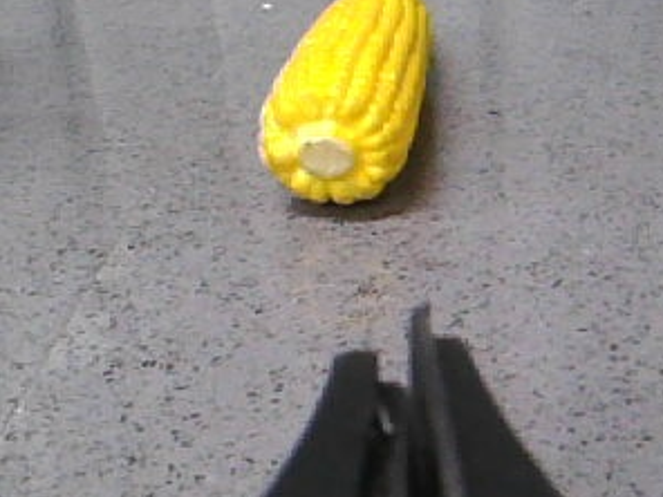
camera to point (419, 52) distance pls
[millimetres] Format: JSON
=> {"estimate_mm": 405}
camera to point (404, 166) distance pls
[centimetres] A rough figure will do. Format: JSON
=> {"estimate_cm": 39}
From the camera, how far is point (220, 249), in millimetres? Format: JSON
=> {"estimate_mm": 349}
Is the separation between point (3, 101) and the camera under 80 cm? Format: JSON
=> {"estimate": true}
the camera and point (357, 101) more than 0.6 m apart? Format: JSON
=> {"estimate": false}
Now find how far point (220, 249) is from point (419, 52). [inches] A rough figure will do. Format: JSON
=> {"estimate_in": 4}
